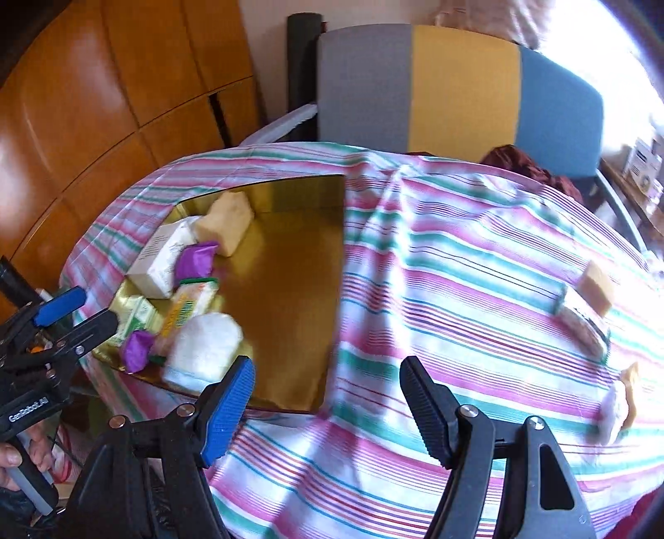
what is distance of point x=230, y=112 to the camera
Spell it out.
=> Thirty-seven inches.
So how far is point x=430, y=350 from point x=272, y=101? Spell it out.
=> Fifty-nine inches.
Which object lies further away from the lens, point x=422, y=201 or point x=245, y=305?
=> Point x=422, y=201.
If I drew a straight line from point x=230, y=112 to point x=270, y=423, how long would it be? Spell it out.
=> Fifty-one inches.
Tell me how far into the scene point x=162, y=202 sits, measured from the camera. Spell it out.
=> Nineteen inches.
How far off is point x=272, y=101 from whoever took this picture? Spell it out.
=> Forty-four inches.
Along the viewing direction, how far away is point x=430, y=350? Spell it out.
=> Eight inches.
